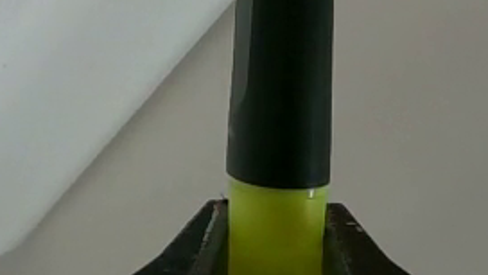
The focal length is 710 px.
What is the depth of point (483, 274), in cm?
45.2
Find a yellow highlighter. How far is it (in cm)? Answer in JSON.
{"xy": [284, 9], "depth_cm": 11.2}
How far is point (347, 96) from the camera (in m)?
0.47
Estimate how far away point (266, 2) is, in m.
0.11
